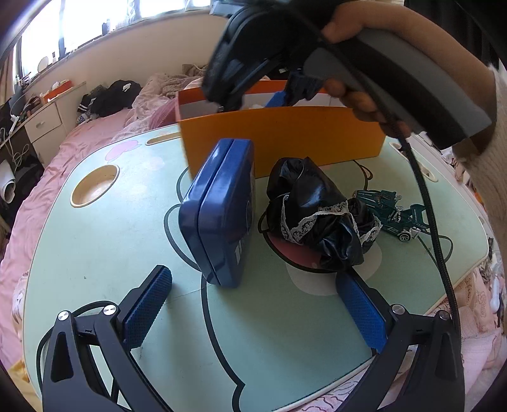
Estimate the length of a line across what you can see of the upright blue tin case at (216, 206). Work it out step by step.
Real span ≈ 7.4 cm
Endpoints: (204, 277), (229, 138)
Span in pixels = √((229 − 204)² + (277 − 138)²) = 141 px
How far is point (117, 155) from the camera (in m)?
0.222
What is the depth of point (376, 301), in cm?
6.8
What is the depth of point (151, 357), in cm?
7.6
